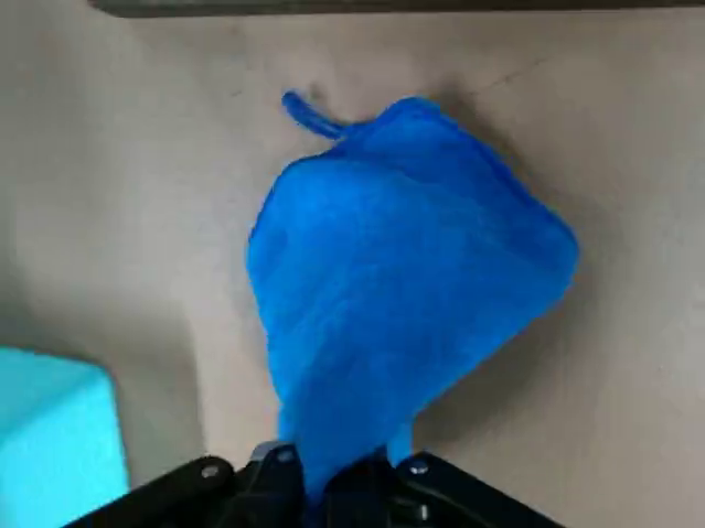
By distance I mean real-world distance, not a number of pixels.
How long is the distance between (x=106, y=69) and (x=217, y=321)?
15.9 centimetres

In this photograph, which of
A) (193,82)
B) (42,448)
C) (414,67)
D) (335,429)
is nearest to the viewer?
(335,429)

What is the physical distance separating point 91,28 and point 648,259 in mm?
312

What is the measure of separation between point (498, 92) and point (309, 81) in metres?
0.091

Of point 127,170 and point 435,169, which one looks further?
point 127,170

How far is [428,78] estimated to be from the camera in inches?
7.82

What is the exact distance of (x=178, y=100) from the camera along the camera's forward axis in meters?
0.234

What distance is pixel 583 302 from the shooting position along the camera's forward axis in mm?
209

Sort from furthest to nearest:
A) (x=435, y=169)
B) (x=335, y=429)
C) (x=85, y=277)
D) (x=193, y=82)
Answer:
(x=85, y=277), (x=193, y=82), (x=435, y=169), (x=335, y=429)

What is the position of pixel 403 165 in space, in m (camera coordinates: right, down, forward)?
(0.021, -0.041, 0.177)

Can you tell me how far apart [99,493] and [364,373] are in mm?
287

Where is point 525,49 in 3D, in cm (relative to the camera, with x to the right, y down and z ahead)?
(7.5, -9.4, 18.5)

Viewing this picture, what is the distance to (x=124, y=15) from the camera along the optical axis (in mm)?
227

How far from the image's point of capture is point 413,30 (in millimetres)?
194

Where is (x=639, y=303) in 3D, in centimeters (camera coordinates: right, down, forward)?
(13.8, 1.9, 20.3)

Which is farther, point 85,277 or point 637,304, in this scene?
point 85,277

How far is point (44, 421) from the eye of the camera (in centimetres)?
25.2

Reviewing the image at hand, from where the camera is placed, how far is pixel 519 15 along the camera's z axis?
0.597 ft

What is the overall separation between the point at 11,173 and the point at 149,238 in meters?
0.108

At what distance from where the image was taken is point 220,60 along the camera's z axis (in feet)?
0.728

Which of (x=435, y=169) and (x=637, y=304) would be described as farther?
(x=637, y=304)

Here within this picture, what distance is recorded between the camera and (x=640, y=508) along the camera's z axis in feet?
0.764

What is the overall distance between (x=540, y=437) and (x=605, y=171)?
0.479 ft
